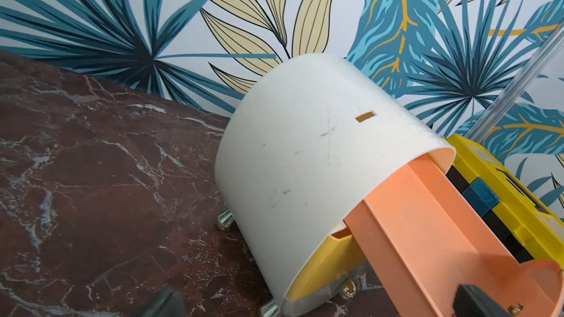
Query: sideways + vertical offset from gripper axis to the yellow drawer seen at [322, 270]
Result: It's 0.003 meters right and 0.119 meters down in the gripper's frame.
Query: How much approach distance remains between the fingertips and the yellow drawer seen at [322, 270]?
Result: 0.107 meters in the pointing direction.
